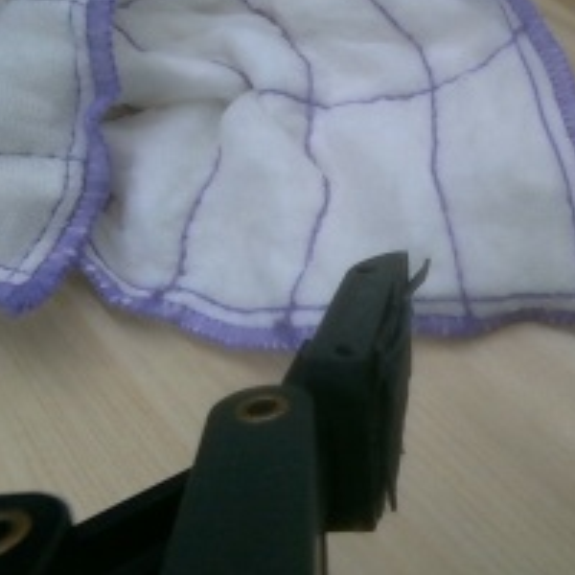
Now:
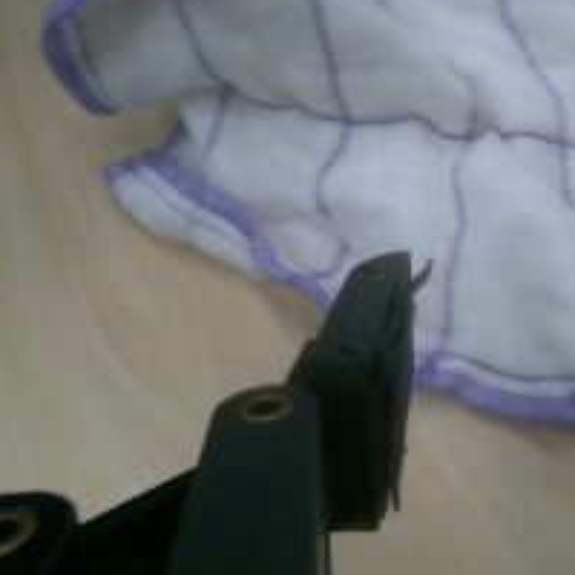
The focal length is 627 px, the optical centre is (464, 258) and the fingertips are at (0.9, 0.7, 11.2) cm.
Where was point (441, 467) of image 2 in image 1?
[141, 390]
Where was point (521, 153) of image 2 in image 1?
[267, 108]
